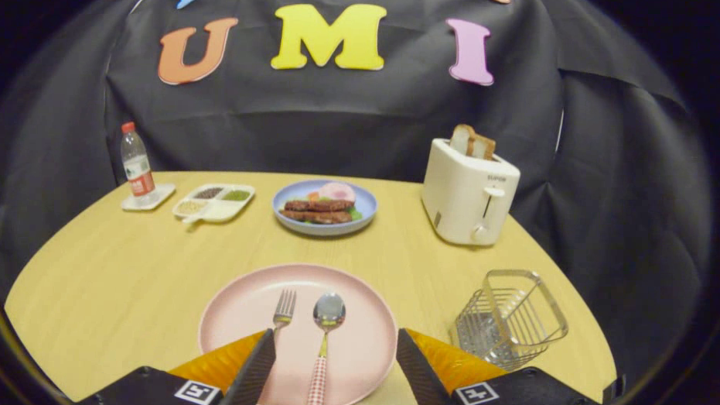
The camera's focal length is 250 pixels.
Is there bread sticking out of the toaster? Yes, slices of bread are sticking out of the top of the toaster.
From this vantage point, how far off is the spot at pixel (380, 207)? 53.5 centimeters
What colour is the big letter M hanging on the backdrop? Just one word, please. Yellow
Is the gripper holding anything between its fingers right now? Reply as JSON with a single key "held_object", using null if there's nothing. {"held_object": null}
